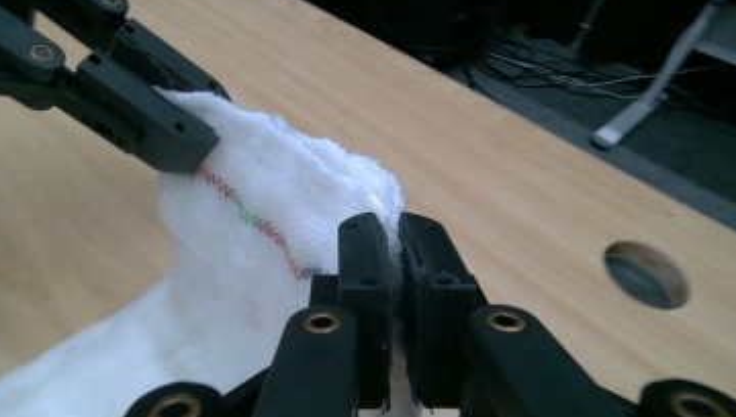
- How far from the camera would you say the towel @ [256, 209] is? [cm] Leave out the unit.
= 12.3
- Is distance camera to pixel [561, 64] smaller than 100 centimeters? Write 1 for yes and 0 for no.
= 0
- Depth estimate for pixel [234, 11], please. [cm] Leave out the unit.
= 43.4
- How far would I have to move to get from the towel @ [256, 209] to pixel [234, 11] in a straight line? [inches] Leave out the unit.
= 15.0
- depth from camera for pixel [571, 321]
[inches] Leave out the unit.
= 9.4
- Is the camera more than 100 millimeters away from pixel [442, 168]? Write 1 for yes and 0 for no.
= 1
